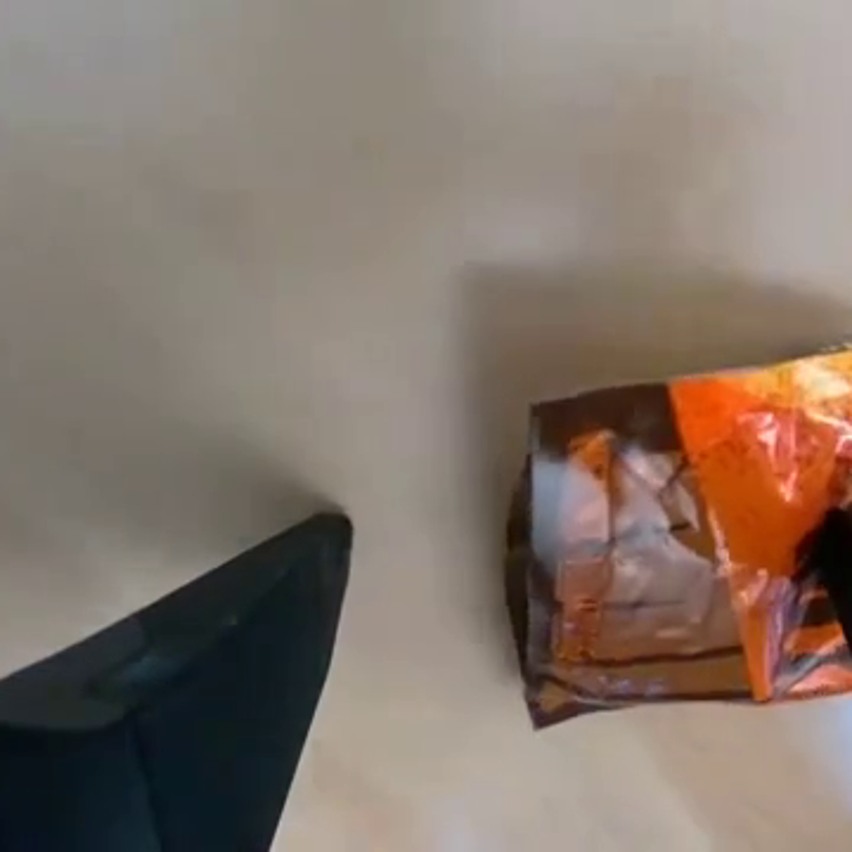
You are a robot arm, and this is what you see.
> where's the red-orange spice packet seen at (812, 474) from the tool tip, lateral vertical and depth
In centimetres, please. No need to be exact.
That's 3 cm to the right, 2 cm up and 1 cm back.
